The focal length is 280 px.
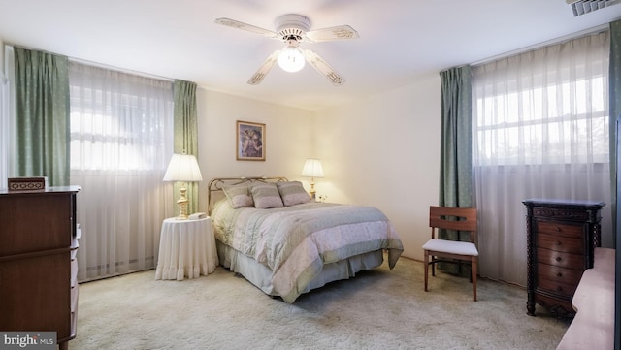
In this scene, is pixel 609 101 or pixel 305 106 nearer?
pixel 609 101

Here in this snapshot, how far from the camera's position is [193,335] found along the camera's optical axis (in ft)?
6.91

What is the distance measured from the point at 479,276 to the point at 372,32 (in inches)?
118

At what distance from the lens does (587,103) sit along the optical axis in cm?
257

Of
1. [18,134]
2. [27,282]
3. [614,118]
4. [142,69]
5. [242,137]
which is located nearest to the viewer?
[27,282]

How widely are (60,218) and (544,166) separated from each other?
4117 mm

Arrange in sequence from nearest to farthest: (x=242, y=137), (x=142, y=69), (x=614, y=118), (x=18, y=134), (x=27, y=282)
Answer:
(x=27, y=282) < (x=614, y=118) < (x=18, y=134) < (x=142, y=69) < (x=242, y=137)

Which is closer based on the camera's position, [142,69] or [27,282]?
[27,282]

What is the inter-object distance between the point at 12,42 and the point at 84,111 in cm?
82

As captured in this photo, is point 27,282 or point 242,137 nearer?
point 27,282

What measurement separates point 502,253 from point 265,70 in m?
3.25

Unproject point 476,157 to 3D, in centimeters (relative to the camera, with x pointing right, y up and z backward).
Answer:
(200, 21, -332)

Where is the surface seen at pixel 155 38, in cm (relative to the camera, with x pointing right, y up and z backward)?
(-147, 130, -263)

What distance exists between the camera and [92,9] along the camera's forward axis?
2154 millimetres

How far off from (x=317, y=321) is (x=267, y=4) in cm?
257

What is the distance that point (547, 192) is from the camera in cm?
279

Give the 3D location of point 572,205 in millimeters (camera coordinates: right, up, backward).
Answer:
(2039, -234, -2146)

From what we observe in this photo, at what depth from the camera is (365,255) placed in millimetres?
3279

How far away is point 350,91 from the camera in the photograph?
438 centimetres

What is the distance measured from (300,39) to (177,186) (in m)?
2.61

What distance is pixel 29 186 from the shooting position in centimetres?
180

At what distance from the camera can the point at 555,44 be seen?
2.74 meters

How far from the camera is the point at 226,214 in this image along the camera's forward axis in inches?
145
